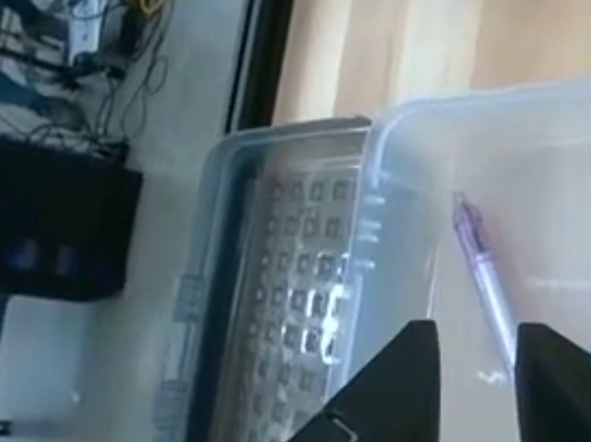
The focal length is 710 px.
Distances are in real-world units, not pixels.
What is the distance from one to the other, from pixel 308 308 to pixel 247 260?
0.054 m

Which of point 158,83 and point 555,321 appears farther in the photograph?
point 158,83

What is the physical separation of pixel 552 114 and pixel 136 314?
224.2cm

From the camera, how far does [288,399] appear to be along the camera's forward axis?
31.7 cm

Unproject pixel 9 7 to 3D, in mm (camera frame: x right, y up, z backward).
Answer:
(-1059, 807, -2876)

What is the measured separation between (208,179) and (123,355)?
2.106 metres

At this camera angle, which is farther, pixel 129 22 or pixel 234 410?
pixel 129 22

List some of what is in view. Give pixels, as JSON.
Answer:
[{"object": "clear supply box", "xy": [583, 244]}]

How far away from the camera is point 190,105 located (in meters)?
2.323

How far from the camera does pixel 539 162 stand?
220mm

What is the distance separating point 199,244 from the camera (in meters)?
0.367

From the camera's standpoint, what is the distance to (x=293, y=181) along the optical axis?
1.120ft

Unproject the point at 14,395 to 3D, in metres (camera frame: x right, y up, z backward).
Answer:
(-1.100, -0.697, -3.015)

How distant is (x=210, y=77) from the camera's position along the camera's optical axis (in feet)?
7.379

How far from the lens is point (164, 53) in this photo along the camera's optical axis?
2547mm

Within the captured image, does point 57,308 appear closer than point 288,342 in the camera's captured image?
No

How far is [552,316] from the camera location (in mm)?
213

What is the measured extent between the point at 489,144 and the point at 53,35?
3002 mm
